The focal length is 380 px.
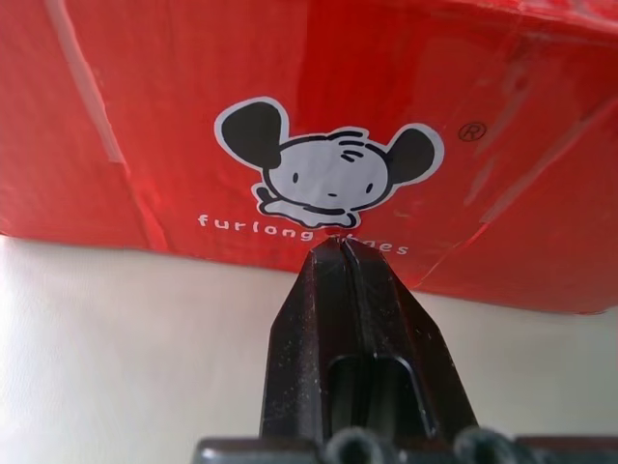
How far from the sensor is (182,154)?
91mm

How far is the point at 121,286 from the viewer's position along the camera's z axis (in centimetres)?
13.3

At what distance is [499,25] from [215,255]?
10.5 centimetres

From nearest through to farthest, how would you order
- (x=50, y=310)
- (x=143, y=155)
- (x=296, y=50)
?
(x=296, y=50) < (x=143, y=155) < (x=50, y=310)

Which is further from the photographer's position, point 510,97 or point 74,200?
point 74,200

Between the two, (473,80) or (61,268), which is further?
(61,268)

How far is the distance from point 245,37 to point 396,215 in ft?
0.185

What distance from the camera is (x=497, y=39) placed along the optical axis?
62mm

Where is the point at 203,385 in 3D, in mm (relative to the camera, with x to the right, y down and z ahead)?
(-33, 48, 120)

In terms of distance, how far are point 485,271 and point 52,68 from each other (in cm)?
12.7

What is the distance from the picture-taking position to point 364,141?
8.2cm

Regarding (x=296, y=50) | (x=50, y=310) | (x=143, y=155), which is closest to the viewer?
(x=296, y=50)

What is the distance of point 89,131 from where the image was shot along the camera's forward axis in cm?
8.9

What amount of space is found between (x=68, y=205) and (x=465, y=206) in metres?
0.113

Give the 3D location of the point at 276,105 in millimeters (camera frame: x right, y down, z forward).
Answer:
(-7, -26, 77)

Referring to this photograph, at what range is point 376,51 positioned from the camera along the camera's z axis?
0.066 metres

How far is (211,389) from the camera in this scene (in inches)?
4.71

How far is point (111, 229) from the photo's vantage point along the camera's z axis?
0.407ft

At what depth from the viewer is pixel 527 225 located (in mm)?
101

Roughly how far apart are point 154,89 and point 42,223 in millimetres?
79

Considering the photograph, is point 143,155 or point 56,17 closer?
point 56,17

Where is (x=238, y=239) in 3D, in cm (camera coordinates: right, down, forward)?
(-2.2, 0.2, 12.1)
